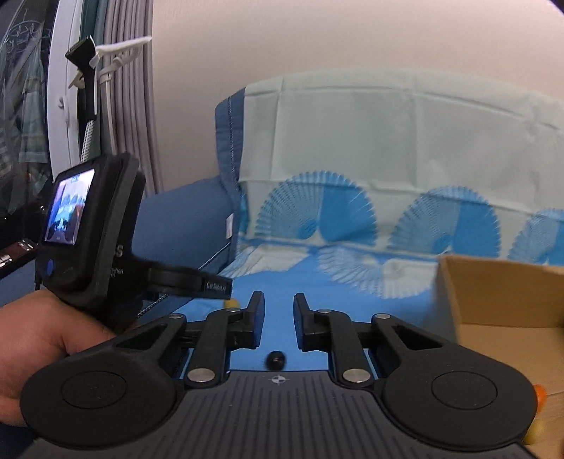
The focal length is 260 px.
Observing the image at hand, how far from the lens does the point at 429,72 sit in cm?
43.8

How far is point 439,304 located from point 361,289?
209mm

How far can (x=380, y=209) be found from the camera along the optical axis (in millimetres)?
523

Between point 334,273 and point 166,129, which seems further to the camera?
point 166,129

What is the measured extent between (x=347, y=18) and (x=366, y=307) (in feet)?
2.491

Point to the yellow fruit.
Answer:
(231, 303)

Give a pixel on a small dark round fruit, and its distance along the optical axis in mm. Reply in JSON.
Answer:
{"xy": [275, 359], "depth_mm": 304}

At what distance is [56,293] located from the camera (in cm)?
12.2

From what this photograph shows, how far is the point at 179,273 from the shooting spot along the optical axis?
0.169m

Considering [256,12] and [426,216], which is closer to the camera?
[426,216]

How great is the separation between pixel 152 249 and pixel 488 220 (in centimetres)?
66.0

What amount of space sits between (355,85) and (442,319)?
50.4 centimetres

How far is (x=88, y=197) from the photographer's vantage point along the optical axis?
0.117 m

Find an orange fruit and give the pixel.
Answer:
[539, 392]

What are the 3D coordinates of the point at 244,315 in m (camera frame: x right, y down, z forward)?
(-0.014, 0.032, 0.105)

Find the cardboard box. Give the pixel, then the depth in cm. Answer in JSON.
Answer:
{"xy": [500, 293], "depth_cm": 25.7}

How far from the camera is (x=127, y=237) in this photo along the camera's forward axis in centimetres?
14.0

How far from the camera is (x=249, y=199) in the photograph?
614 millimetres

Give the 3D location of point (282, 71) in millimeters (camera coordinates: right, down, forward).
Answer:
(12, -494, 682)

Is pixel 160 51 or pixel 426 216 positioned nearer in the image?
pixel 426 216

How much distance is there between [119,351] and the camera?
0.194ft
